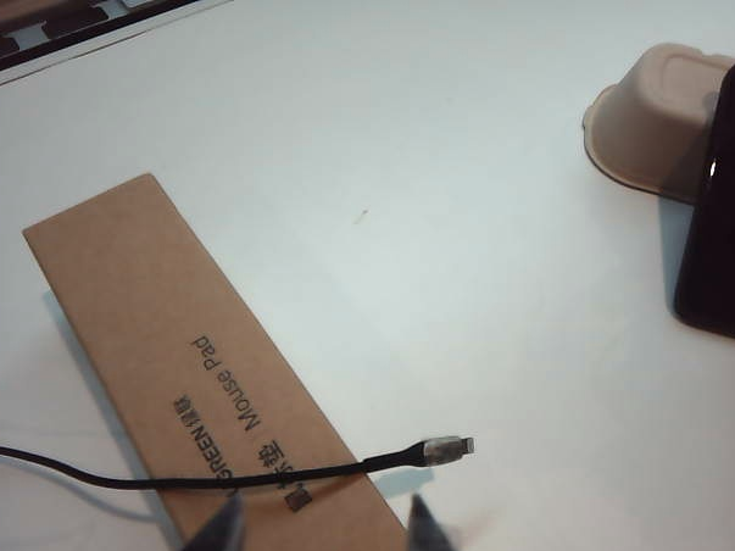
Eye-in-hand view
Depth of the cream tray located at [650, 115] from the viewer? No need to be exact. Tell me briefly. -> Roughly 360 mm from the viewpoint.
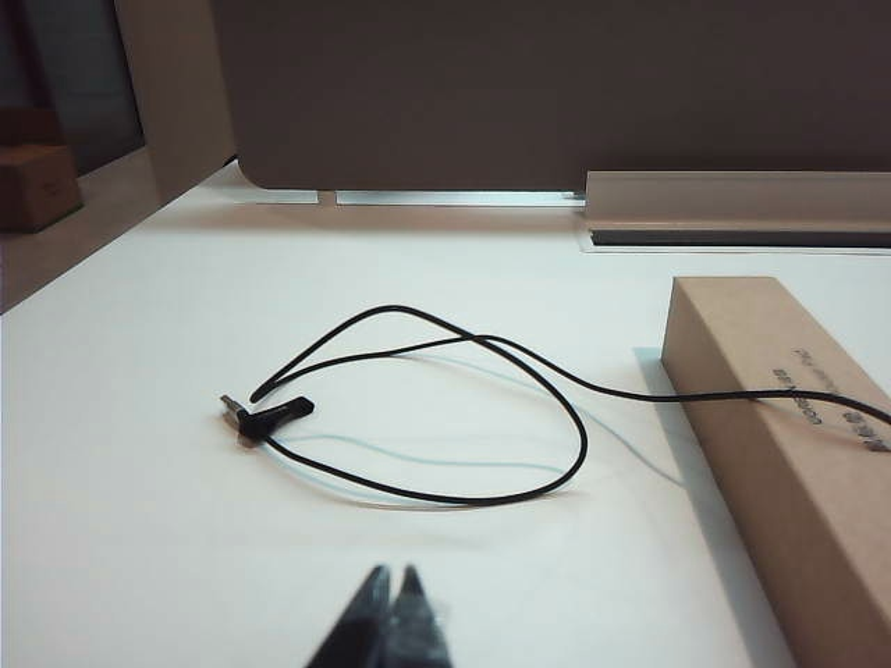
Depth of the cardboard box located at [794, 419] from the viewer? No need to be exact. Tell me briefly. -> Roughly 284 mm from the viewpoint.
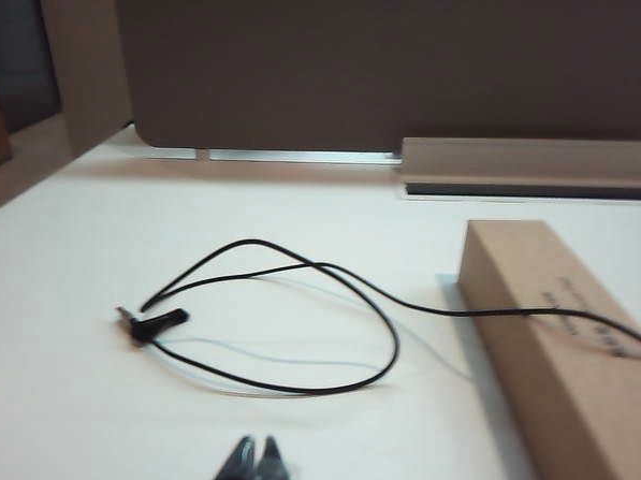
Depth of the box located at [566, 344] from the viewer? No need to be exact. Tell me briefly. -> Roughly 278 mm from the viewpoint.
